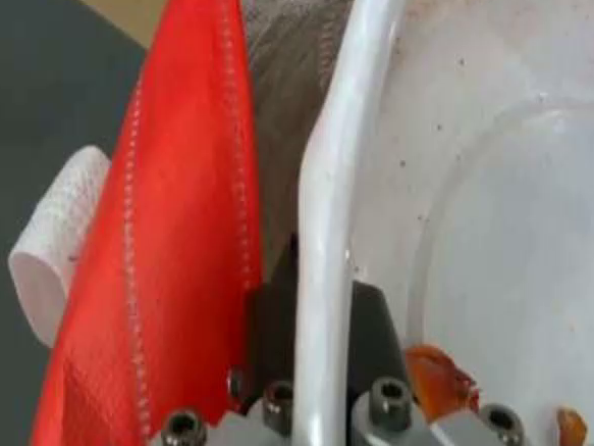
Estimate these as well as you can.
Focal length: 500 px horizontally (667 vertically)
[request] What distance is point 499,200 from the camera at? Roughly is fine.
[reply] ~188 millimetres.
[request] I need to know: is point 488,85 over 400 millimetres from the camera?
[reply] No.
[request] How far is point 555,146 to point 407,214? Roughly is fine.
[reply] ~58 millimetres.
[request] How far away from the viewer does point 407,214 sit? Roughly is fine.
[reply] ~186 millimetres.
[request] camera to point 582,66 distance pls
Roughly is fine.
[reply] ~189 millimetres.
